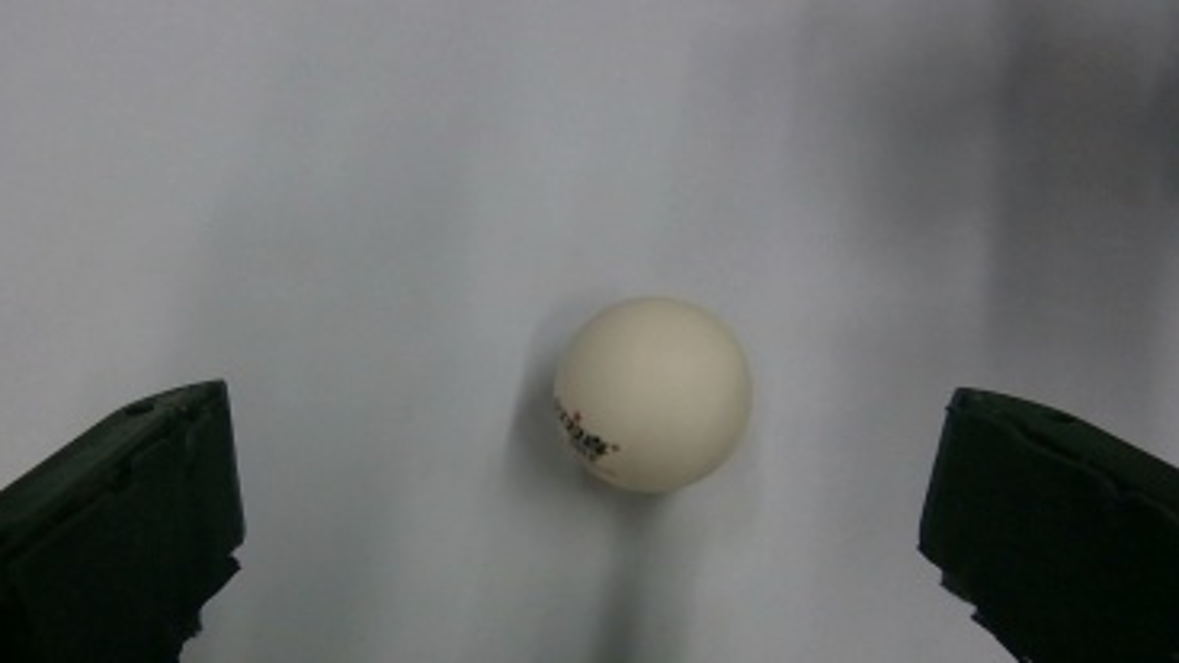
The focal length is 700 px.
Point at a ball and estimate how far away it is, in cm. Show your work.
Pixel: (651, 395)
Endpoints: (565, 432), (745, 355)
Size in the image = √((745 - 565)² + (432 - 355)²) = 196 px
Actual size ≈ 3.8 cm
Distance = focal length · actual size / size in the image = 700 · 3.8 / 196 = 13.6 cm
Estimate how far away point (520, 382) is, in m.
0.166
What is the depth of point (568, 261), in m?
0.176
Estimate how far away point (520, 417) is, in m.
0.164
